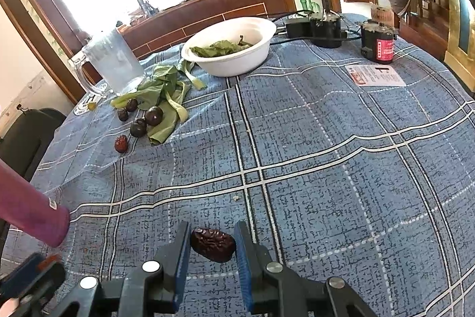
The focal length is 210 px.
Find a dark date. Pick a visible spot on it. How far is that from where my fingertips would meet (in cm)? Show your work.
Where the fingertips would meet: pixel (212, 233), depth ≈ 12.9 cm
Dark date: pixel (213, 244), depth ≈ 10.8 cm
Ahead = object depth - fingertip depth = 10.8 - 12.9 = -2.1 cm
Right of the fingertips ≈ 0.0 cm
Down from the fingertips ≈ 0.0 cm
Total distance = √(ahead² + right² + down²) = √((-2.1)² + 0.0² + 0.0²) = 2.1 cm
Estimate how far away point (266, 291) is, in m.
0.065
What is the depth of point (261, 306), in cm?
6.1
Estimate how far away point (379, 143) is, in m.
0.143
